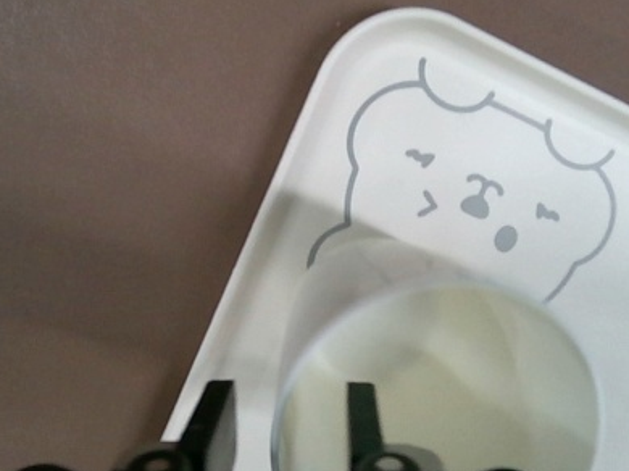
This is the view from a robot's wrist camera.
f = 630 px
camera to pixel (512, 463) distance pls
17.2cm or so.
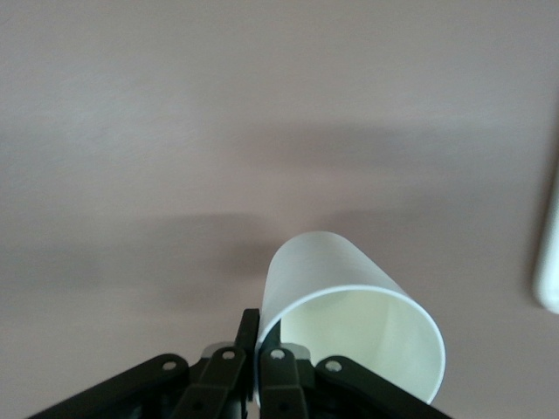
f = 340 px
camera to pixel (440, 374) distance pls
12.8cm or so.
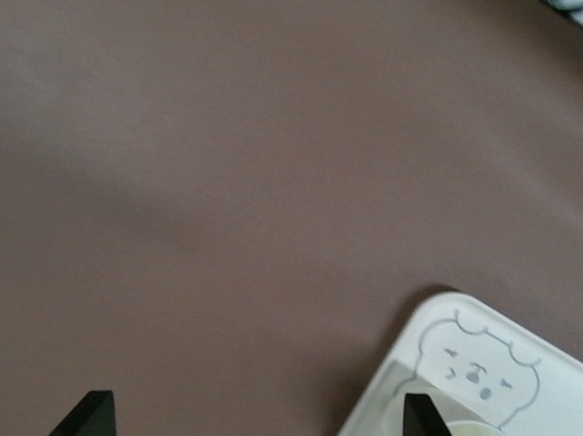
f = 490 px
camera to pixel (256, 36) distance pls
35.1cm or so.
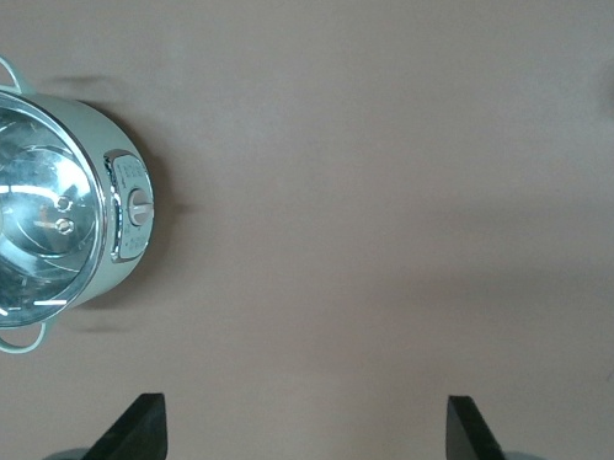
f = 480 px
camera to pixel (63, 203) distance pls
56.8cm or so.
